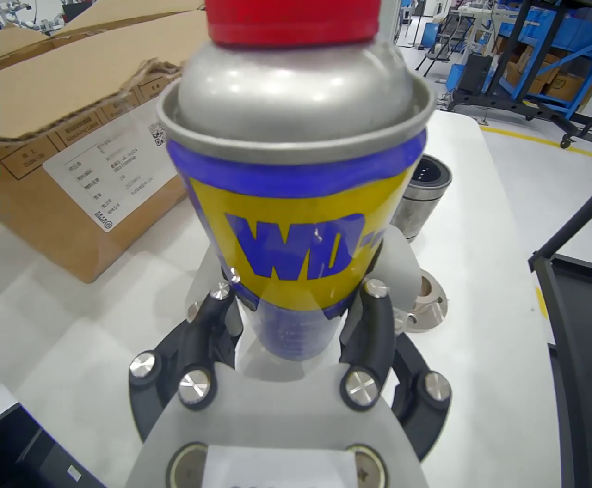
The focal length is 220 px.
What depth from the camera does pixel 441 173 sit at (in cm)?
16.8

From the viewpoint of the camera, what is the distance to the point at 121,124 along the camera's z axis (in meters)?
0.18

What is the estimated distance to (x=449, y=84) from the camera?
239.7 centimetres

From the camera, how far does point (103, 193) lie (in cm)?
18.2

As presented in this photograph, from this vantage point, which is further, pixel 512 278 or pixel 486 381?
pixel 512 278

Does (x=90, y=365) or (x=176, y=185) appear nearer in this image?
(x=90, y=365)

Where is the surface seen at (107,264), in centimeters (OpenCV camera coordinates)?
(-17.2, 2.6, 20.4)

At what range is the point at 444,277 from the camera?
0.18 metres

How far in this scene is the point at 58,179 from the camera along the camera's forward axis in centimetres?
15.0

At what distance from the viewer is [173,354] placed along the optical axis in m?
0.08

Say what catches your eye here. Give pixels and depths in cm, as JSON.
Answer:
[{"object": "red cap", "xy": [293, 20], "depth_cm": 3.5}, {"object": "round metal flange", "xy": [428, 301], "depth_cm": 15.0}]

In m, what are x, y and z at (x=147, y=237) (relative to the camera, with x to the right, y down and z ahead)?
(-0.148, 0.001, 0.230)

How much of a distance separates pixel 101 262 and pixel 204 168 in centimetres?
22.1

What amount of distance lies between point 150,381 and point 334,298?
66 millimetres

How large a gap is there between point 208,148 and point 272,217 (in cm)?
1.9

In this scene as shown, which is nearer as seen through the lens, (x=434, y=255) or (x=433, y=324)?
(x=433, y=324)

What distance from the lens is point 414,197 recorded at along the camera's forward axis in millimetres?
165

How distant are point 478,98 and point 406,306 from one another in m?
2.68
